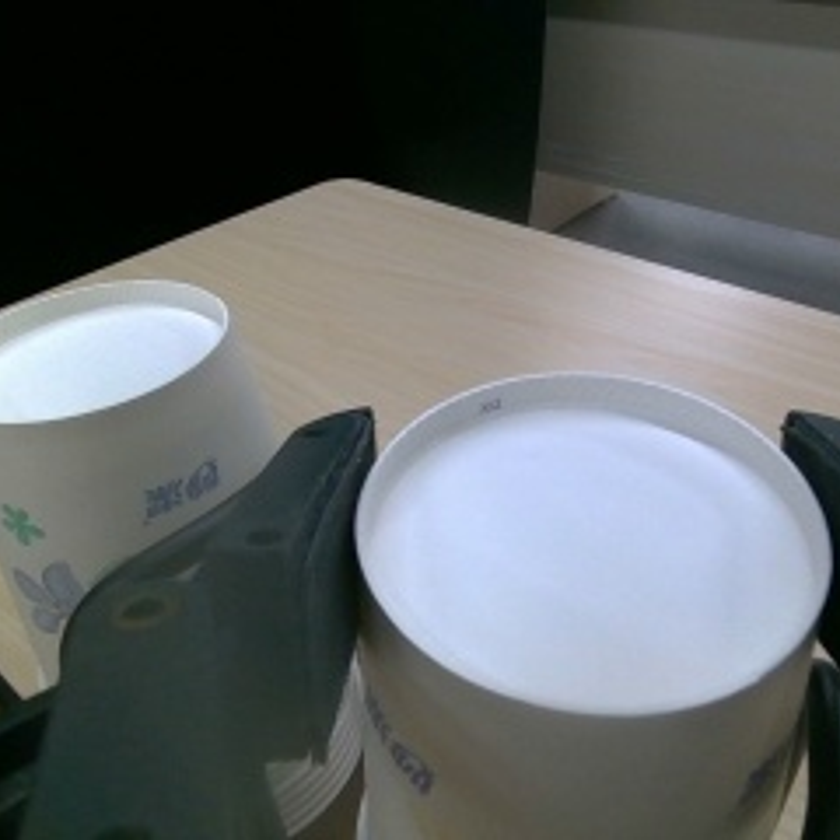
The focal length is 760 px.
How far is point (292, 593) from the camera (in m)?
0.068
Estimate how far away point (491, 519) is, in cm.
8.6
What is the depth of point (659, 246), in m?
1.710
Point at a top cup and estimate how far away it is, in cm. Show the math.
Position in the image: (593, 593)
Opposite edges: (365, 605), (824, 605)
Size in the image = 824 - 365 = 459 px
Actual size ≈ 4.6 cm
Distance from the camera = focal length * actual size / size in the image = 760 * 4.6 / 459 = 7.6 cm
